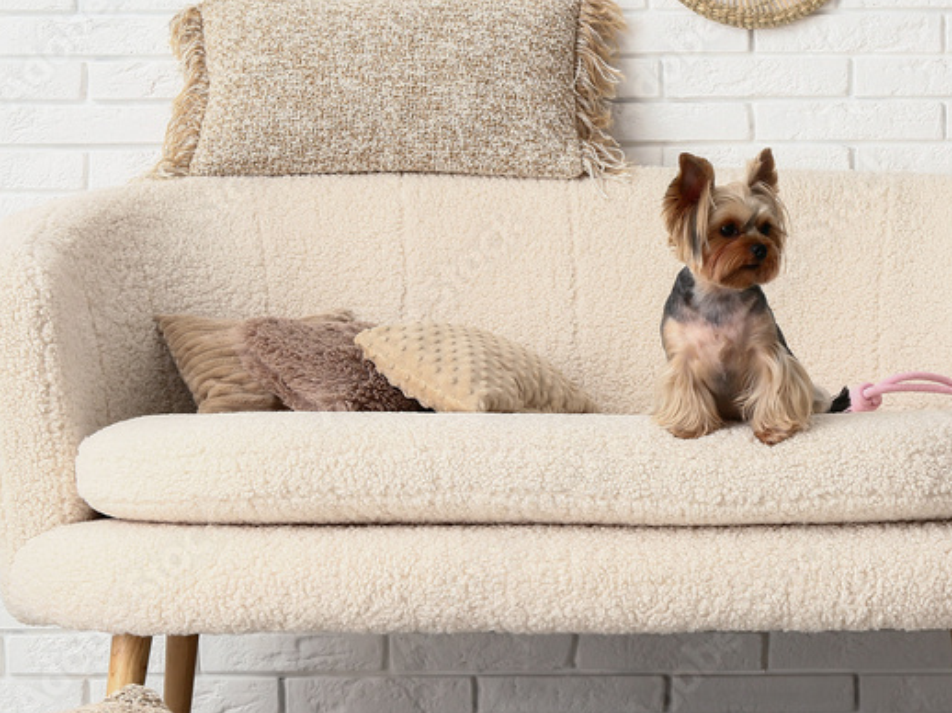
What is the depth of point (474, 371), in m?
2.055
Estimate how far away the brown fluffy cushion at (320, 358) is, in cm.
207.2
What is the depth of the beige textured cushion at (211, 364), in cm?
209.6
